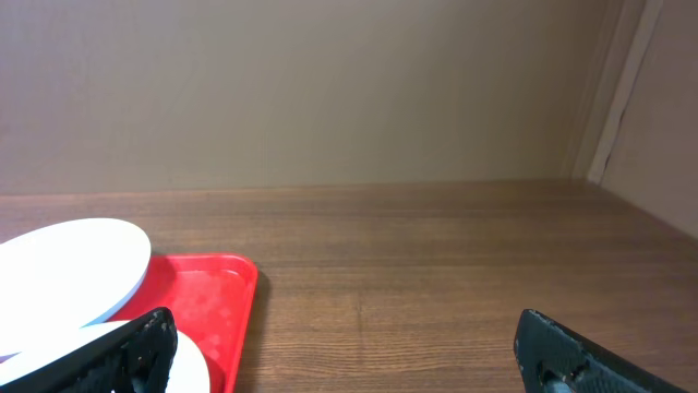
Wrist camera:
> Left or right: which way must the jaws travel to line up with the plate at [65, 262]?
Left
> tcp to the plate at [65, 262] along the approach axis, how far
256 mm
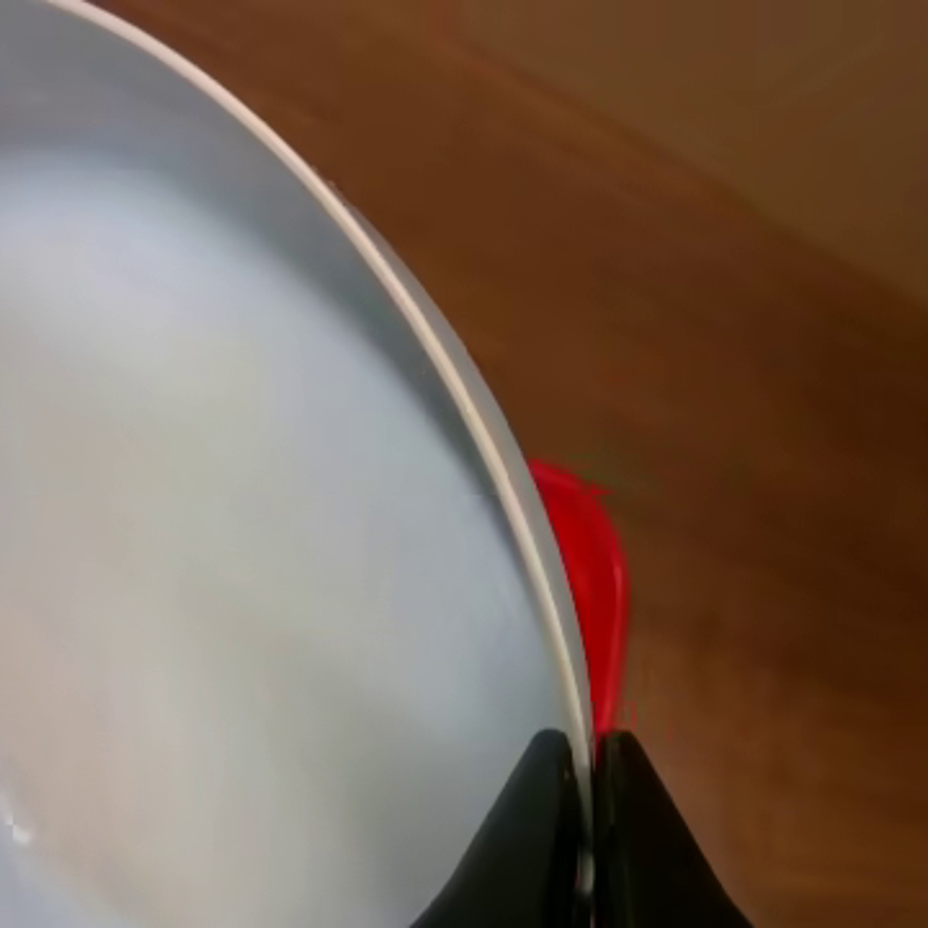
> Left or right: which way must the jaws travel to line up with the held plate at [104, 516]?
Left
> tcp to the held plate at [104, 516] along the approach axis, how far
29 mm
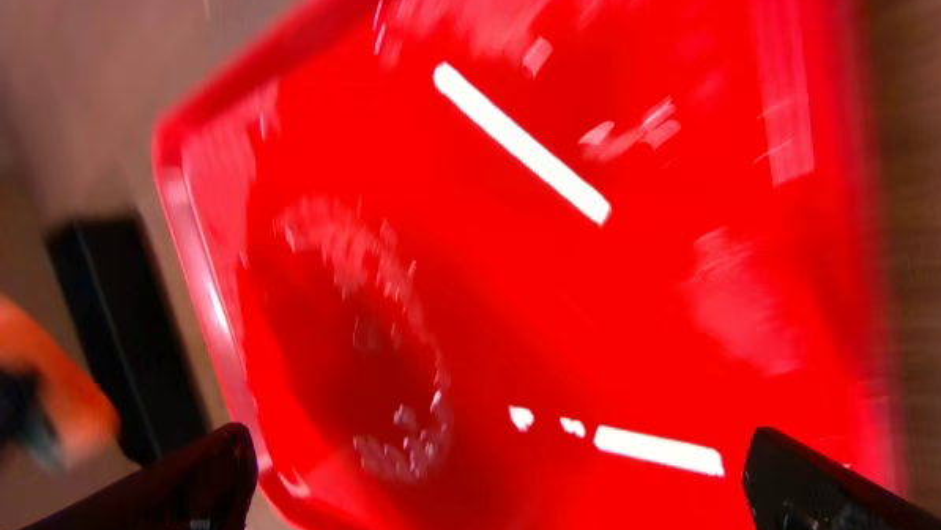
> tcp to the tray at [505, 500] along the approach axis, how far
94 mm
